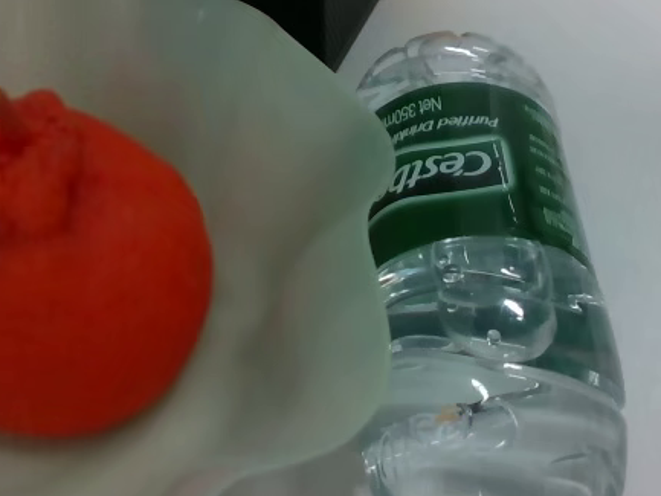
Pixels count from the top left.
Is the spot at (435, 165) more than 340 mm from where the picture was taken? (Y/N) N
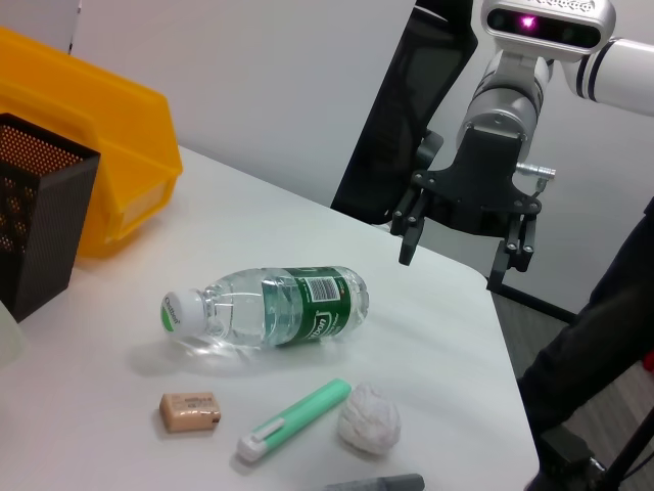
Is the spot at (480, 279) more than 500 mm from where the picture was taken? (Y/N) Y
